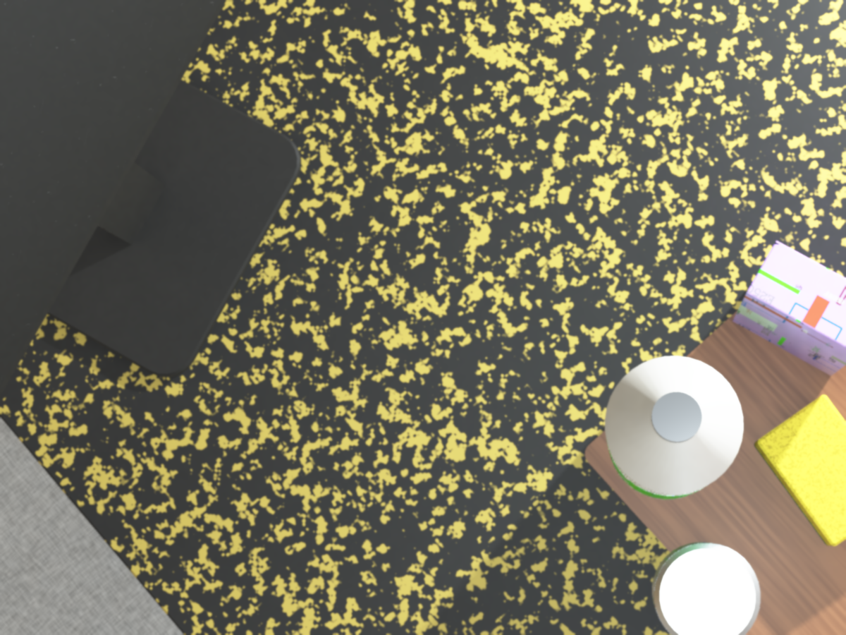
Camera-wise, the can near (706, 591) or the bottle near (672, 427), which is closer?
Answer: bottle
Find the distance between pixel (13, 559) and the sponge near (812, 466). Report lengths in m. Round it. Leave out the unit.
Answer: 1.3
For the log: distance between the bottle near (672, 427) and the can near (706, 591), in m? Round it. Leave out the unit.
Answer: 0.2
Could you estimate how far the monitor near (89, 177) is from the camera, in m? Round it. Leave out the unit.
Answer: 1.2
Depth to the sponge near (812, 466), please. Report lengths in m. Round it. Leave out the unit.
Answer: 1.3
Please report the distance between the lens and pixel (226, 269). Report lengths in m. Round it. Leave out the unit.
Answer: 1.4
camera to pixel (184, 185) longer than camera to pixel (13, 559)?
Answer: no
